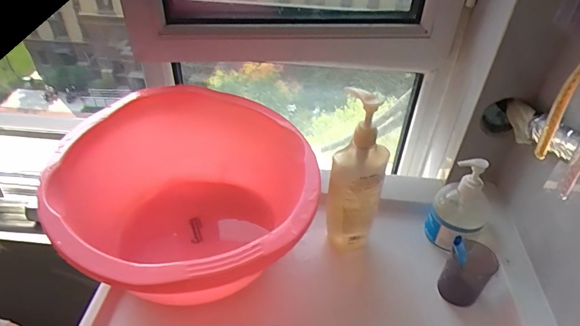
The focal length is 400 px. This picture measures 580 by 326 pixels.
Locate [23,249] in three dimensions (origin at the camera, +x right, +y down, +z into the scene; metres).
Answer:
(-0.682, 0.220, 1.016)

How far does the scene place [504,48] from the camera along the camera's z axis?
1.899 ft

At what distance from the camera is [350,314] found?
2.073 feet

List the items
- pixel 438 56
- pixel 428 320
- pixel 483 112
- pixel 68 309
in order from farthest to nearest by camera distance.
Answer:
1. pixel 68 309
2. pixel 438 56
3. pixel 483 112
4. pixel 428 320

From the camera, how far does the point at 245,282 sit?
0.553 meters

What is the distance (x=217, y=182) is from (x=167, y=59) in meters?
0.236

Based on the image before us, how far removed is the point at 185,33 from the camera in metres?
0.680

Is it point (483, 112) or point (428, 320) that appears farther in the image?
point (483, 112)

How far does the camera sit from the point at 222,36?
2.277 feet

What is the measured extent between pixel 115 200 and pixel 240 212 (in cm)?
21.3

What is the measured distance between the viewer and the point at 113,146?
0.646 metres

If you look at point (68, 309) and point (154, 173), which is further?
point (68, 309)

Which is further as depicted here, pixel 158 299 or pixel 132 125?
pixel 132 125

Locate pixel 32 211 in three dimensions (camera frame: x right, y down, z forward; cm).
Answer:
(-66.9, 12.5, 103.0)

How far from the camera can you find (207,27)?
68.2 cm

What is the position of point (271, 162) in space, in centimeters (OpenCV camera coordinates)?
(-3.3, -0.1, 69.6)

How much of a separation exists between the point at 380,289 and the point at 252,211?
0.254 m

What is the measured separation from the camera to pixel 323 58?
75.3 cm

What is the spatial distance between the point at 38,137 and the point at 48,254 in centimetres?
66.5

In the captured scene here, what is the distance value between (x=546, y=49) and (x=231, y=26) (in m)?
0.492

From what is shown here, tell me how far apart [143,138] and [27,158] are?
1.033 metres

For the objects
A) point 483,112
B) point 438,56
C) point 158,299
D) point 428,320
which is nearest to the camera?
point 158,299

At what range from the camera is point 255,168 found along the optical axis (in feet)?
2.327
